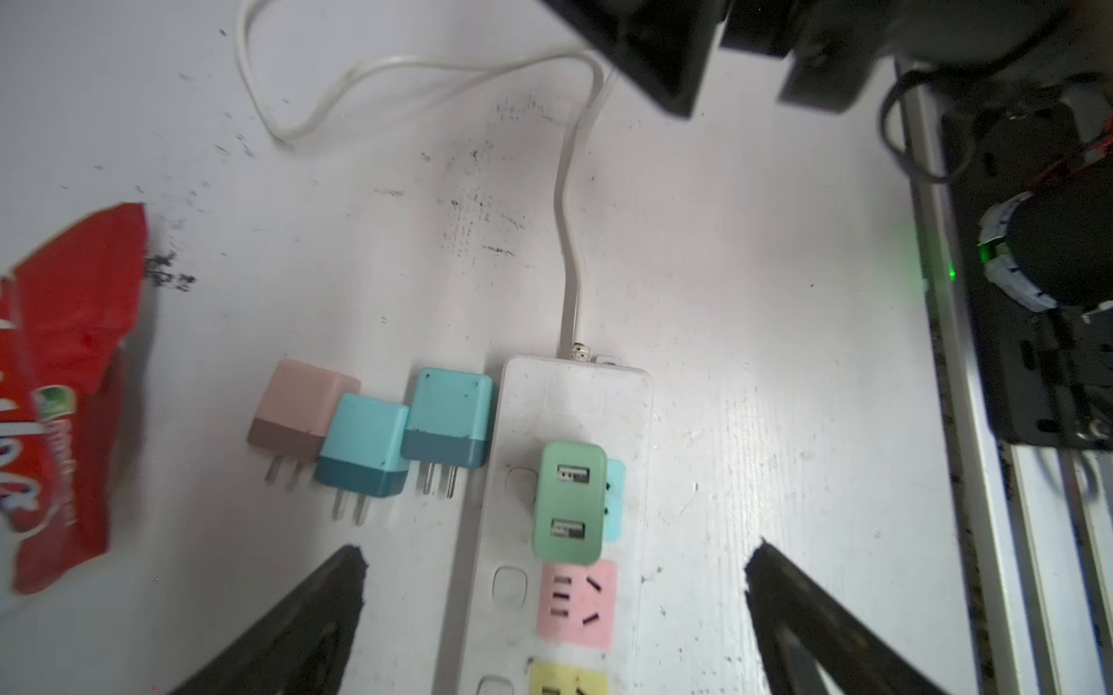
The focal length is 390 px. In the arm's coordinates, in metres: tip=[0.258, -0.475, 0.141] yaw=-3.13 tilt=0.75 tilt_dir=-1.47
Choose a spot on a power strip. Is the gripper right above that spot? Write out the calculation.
Power strip: pixel (562, 401)
Spot straight below the gripper: (561, 528)
Gap right in the picture ≈ -0.001 m
Gap up in the picture ≈ 0.049 m
Picture right, in the arm's axes = (cos(yaw), sin(yaw)) = (cos(-3.13), sin(-3.13)) = (-1.000, -0.012)
Picture up, in the arm's axes = (-sin(yaw), cos(yaw)) = (0.012, -1.000)
Move = gap right · picture right + gap up · picture up = -0.001 · (-1.000, -0.012) + 0.049 · (0.012, -1.000) = (0.002, -0.049) m
New position = tip + move = (0.258, -0.475) + (0.002, -0.049) = (0.260, -0.524) m
Length of the move = √(0.002² + (-0.049)²) = 0.049 m
Lined up (within 0.02 m)? 0.049 ≥ 0.02, so no
